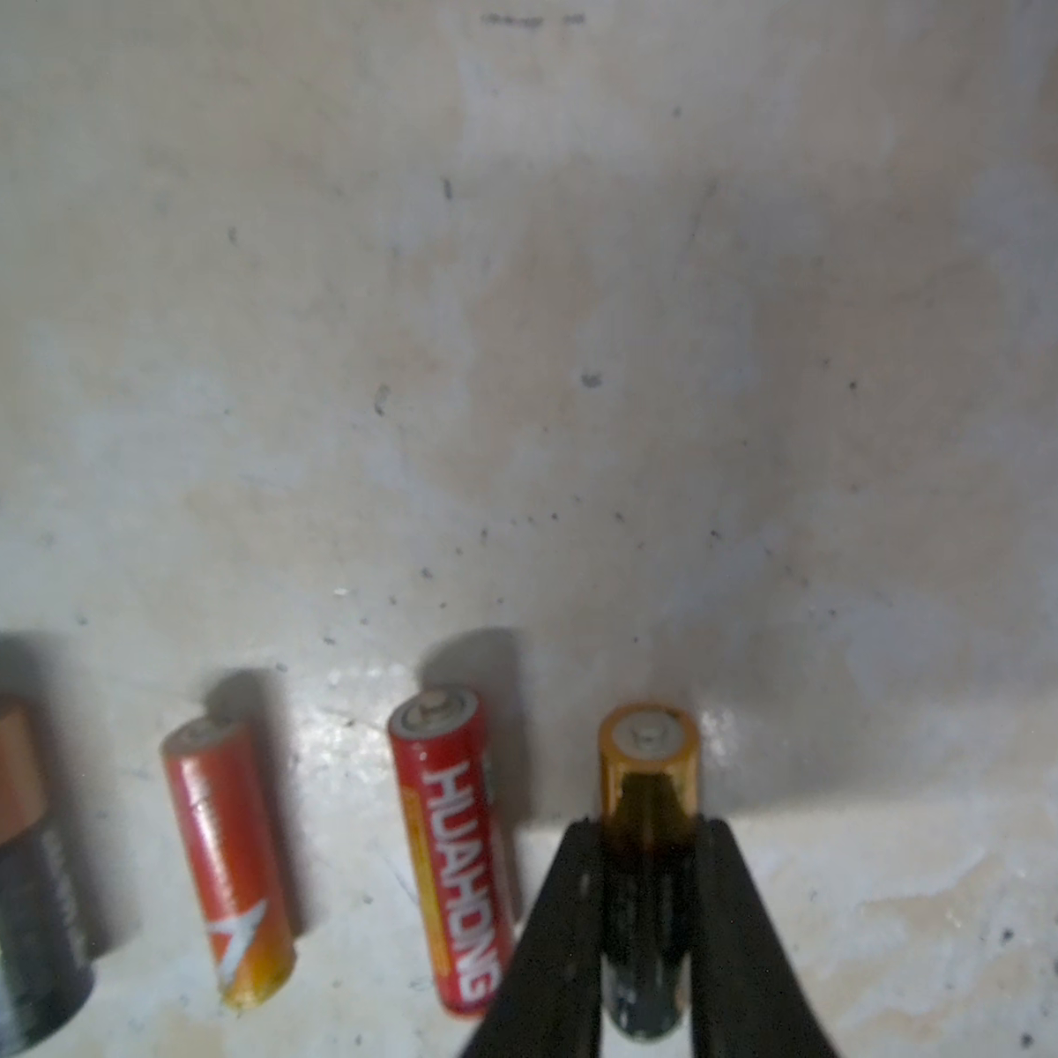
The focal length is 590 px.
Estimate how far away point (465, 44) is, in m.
0.07
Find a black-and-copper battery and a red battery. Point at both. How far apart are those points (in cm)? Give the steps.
Black-and-copper battery: at (647, 736), depth ≈ 8.4 cm
Red battery: at (436, 729), depth ≈ 8.1 cm
Gap in the image plane ≈ 2.9 cm
Depth gap = 8.4 − 8.1 = 0.3 cm
Total distance = √(gap in the image plane² + depth gap²) = √(2.9² + 0.3²) = 2.9 cm
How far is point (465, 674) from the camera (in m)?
0.09
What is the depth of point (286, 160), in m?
0.07
